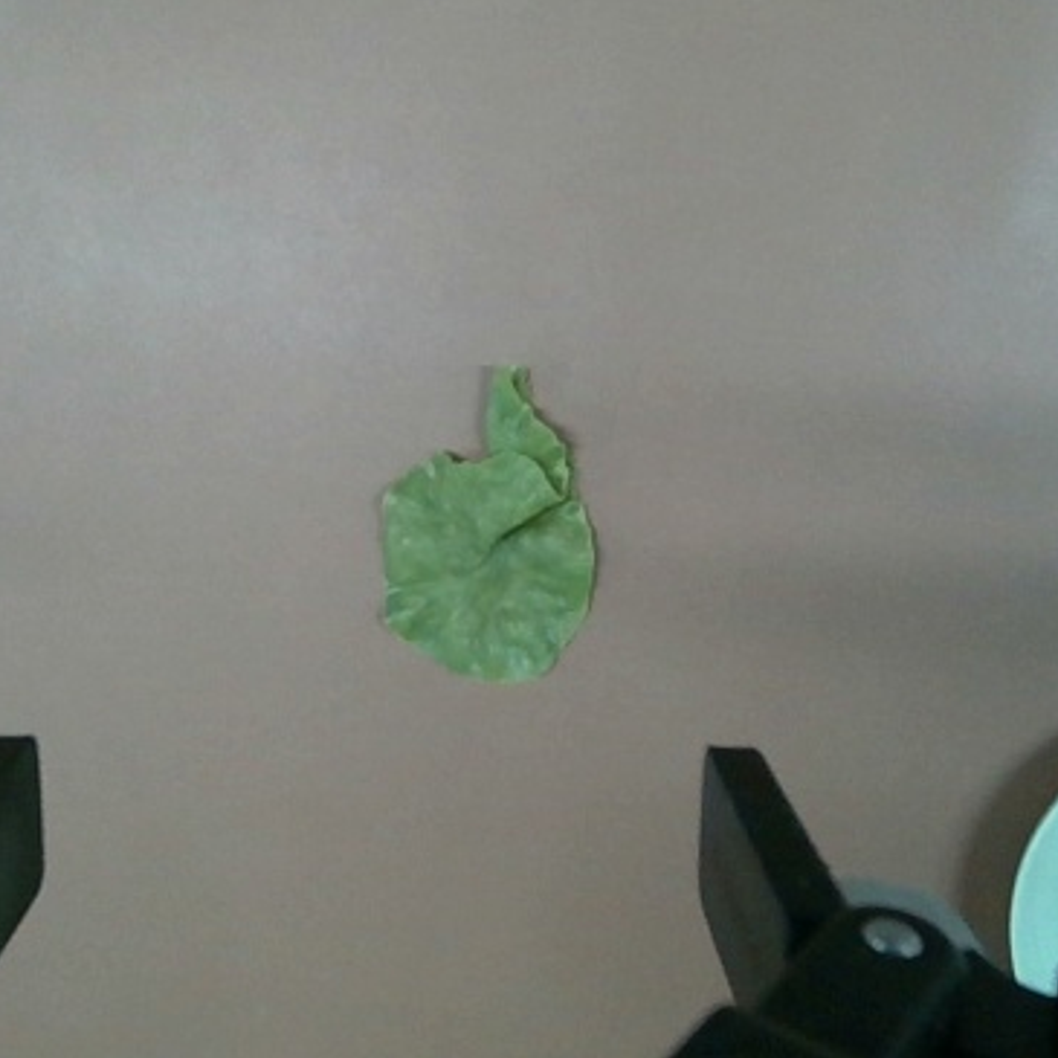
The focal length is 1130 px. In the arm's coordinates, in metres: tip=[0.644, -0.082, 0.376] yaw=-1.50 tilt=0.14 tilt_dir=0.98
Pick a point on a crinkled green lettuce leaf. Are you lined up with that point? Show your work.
Crinkled green lettuce leaf: at (488, 546)
Where the gripper would land: (508, 505)
Offset right in the image ≈ -0.010 m
Offset up in the image ≈ -0.020 m
Image right, in the arm's axes = (cos(yaw), sin(yaw)) = (cos(-1.50), sin(-1.50)) = (0.071, -0.997)
Image up, in the arm's axes = (-sin(yaw), cos(yaw)) = (0.997, 0.071)
Move = offset right × image right + offset up × image up = -0.010 × (0.071, -0.997) + (-0.020) × (0.997, 0.071) = (-0.021, 0.009) m
Goal = tip + move = (0.644, -0.082) + (-0.021, 0.009) = (0.623, -0.073) m
Length of the move = √((-0.021)² + 0.009²) = 0.023 m
Lined up (within 0.02 m)? 0.023 ≥ 0.02, so no
